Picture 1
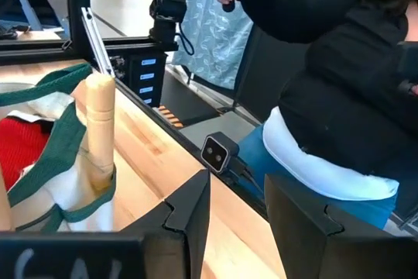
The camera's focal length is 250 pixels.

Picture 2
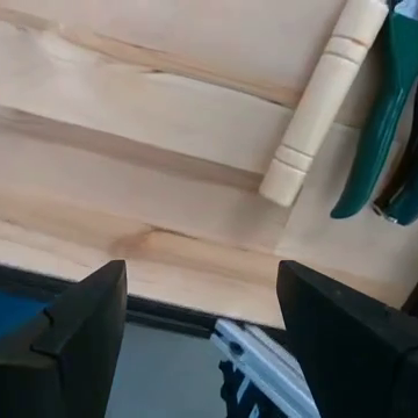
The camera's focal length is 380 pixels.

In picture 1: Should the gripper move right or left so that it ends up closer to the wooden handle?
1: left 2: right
1
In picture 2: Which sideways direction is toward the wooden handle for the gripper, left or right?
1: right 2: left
1
